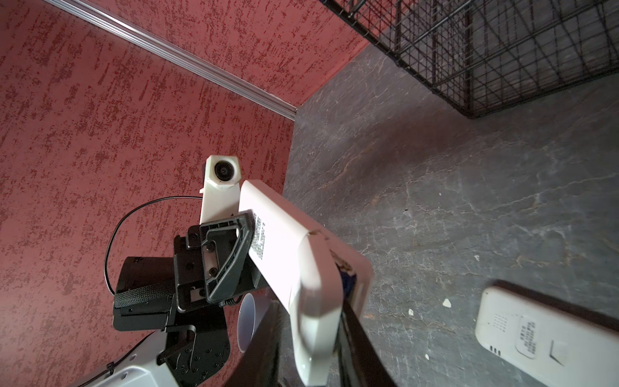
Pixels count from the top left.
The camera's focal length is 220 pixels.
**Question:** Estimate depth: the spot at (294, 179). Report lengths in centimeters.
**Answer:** Approx. 66.6 centimeters

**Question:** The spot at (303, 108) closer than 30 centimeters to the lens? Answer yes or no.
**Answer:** No

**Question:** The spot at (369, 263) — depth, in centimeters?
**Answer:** Approx. 9.8 centimeters

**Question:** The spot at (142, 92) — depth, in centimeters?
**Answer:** Approx. 60.4 centimeters

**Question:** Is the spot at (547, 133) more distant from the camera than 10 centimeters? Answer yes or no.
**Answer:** Yes

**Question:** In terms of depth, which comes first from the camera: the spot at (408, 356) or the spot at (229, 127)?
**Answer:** The spot at (408, 356)

